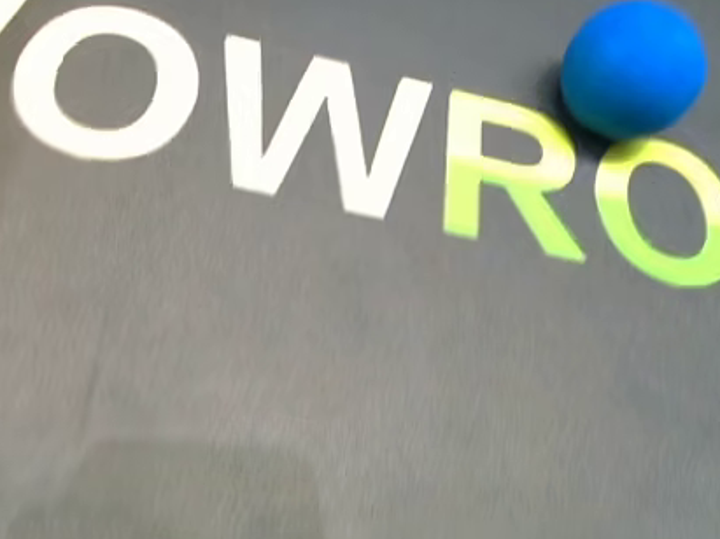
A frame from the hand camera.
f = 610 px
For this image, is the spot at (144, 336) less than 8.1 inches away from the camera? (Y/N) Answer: Y
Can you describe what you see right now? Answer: I'm looking down at a plain grey surface with large printed letters across the top, some white and some yellow-green. A round blue object rests near the upper right corner, by the green letters. The lower part of the view is mostly empty, with a faint shadow at the bottom left.
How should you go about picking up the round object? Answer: Grip it gently around its middle so it doesn't roll
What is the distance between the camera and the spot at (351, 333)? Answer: 5.2 inches
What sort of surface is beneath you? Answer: A grey surface with large printed lettering
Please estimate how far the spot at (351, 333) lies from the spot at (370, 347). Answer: 0.2 inches
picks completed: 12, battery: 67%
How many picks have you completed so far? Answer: I have completed 12 picks so far.
